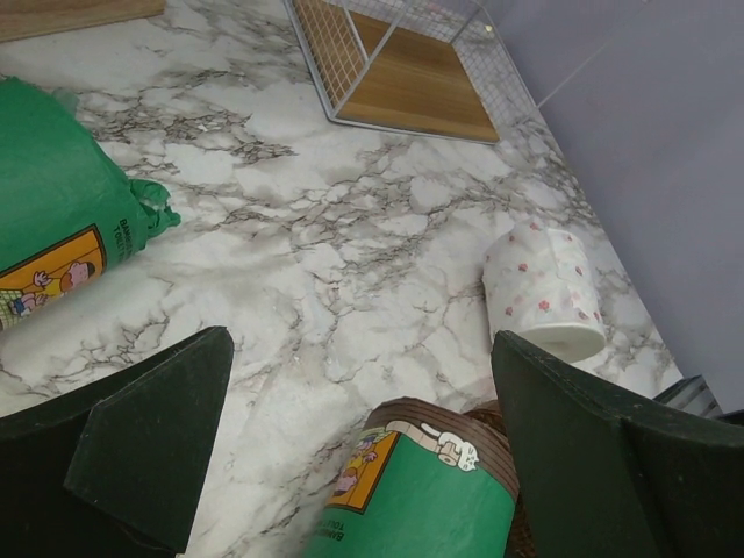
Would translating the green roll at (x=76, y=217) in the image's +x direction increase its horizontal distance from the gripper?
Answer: No.
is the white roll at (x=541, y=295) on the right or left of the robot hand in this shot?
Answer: right
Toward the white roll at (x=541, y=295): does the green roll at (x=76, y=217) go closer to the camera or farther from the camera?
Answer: farther
